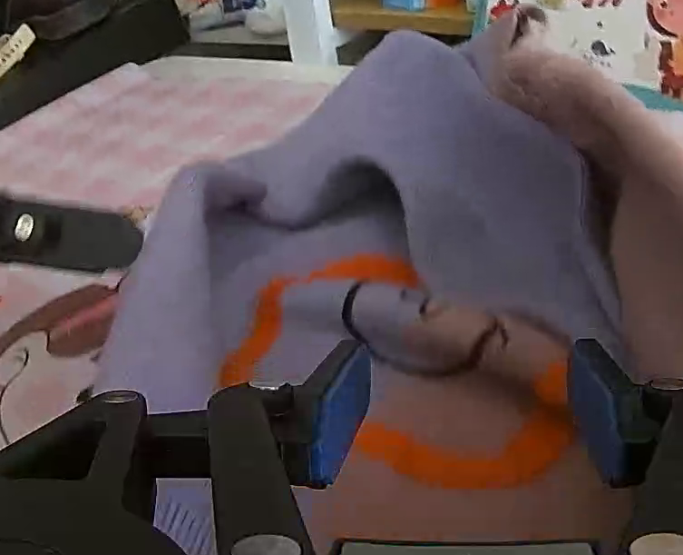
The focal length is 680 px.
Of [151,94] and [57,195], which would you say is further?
[151,94]

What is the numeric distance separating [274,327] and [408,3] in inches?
14.46

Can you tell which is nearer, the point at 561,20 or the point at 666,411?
the point at 666,411

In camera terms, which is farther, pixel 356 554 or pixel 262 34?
pixel 262 34

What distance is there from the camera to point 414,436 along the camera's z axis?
0.210 meters

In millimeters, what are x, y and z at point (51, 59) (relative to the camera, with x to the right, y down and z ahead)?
(-298, -204, 609)

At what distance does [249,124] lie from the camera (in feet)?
1.581

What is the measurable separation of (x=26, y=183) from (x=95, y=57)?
0.237 metres

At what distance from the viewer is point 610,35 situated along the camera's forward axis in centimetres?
40.2

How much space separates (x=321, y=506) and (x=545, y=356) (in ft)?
0.282

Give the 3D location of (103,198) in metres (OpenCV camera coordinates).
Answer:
(-0.156, -0.047, 0.421)

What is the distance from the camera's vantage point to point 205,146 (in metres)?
0.463

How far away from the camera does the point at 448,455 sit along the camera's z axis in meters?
0.201

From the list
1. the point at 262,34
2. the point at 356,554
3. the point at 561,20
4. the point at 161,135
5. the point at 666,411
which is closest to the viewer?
the point at 356,554

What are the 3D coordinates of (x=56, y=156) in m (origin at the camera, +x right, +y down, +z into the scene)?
(-0.229, -0.088, 0.499)

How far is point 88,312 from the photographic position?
0.316 m

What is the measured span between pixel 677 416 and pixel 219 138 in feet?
1.397

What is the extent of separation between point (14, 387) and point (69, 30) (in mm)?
481

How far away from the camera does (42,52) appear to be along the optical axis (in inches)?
24.39

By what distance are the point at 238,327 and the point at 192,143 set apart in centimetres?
23.9

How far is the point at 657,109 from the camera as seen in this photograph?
384 millimetres

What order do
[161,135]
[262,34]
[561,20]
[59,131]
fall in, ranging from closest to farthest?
[561,20], [161,135], [59,131], [262,34]

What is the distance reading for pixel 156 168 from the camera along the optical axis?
44.5 centimetres
